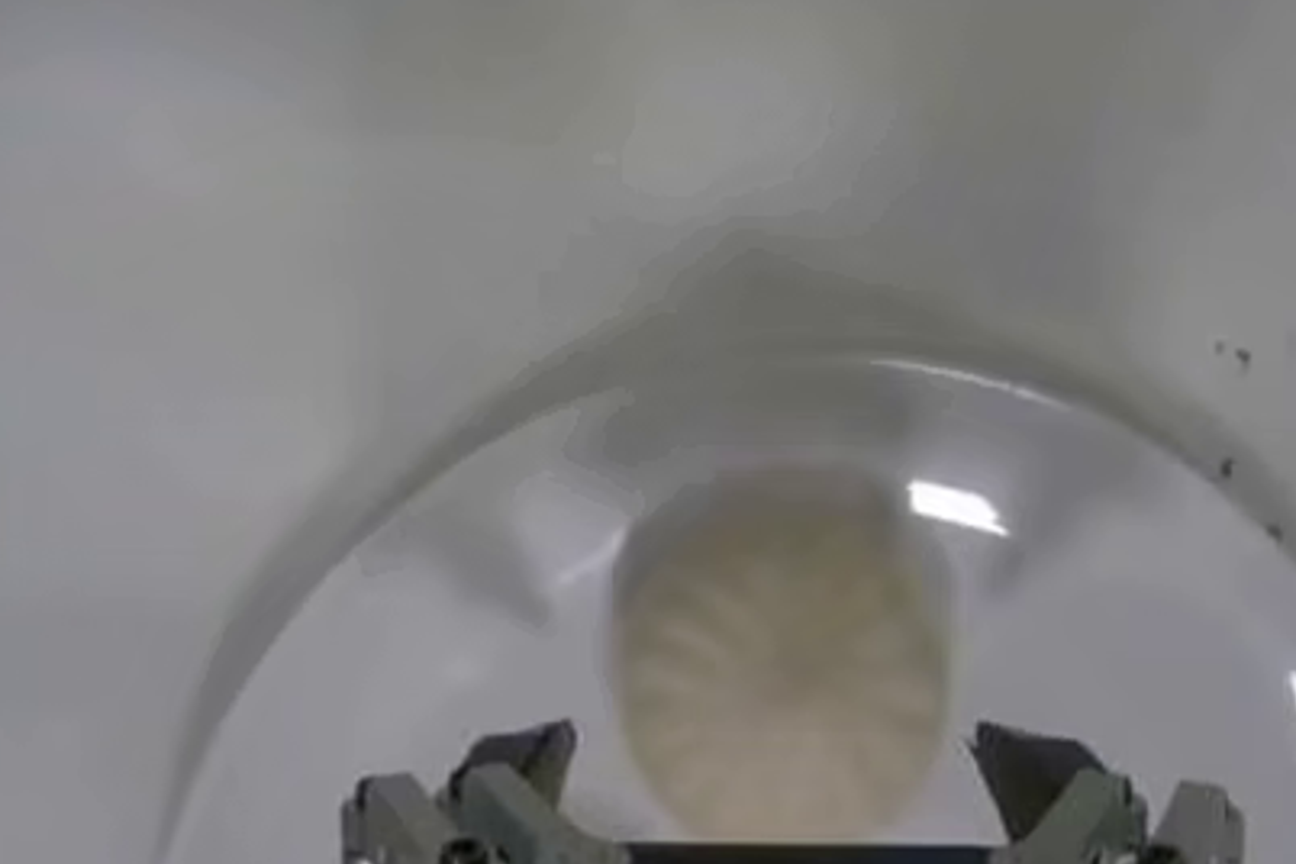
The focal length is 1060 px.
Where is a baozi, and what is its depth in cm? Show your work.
Position in the image: (781, 656)
Endpoints: (610, 652), (949, 652)
Size in pixels = 949 − 610 = 339 px
True size ≈ 8.5 cm
Distance = focal length × true size ÷ size in pixels = 1060 × 8.5 ÷ 339 = 26.6 cm
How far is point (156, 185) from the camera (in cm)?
26.3
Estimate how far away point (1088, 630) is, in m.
0.268
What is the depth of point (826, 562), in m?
0.263
